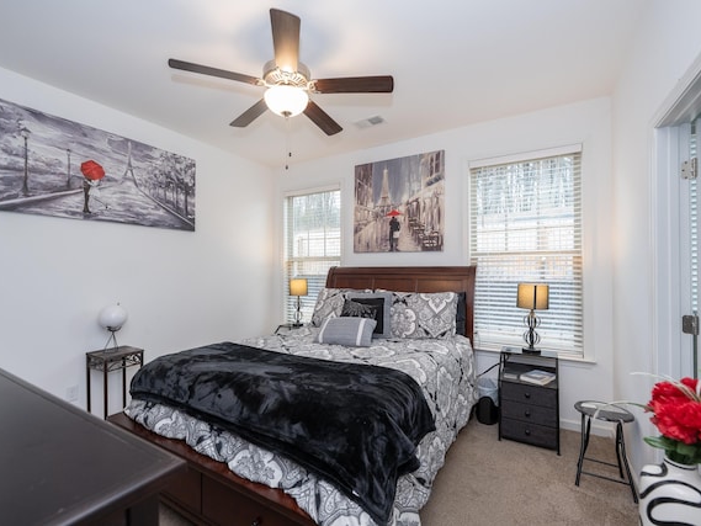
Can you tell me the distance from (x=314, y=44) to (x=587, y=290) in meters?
2.99

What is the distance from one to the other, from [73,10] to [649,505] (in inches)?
139

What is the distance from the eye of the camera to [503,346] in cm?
344

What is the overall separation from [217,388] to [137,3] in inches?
88.3

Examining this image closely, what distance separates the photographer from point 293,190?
489 centimetres

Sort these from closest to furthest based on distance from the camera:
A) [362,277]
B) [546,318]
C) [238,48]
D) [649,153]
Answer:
[649,153] → [238,48] → [546,318] → [362,277]

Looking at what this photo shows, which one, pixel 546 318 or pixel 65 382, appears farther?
pixel 546 318

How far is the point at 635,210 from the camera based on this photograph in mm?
2343

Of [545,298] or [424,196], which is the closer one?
[545,298]

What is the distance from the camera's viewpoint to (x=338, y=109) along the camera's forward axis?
10.8 feet

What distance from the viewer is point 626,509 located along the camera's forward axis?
2095 millimetres

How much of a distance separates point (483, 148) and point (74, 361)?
4.27 m

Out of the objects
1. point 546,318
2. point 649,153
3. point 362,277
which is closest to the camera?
point 649,153

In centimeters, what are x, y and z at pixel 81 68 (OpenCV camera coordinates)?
(-203, -147, 258)

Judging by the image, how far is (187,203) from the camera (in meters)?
3.84

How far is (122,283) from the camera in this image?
3258 mm

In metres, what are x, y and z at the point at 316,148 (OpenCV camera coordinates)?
(-0.43, -1.41, 4.29)

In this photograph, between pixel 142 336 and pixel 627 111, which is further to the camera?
pixel 142 336

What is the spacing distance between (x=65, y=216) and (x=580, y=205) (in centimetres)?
446

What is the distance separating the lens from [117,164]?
3214 millimetres

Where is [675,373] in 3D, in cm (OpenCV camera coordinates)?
(162, 55, 181)

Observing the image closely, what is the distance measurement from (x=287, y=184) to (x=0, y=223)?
3.10 m

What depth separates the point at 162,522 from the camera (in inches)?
76.9
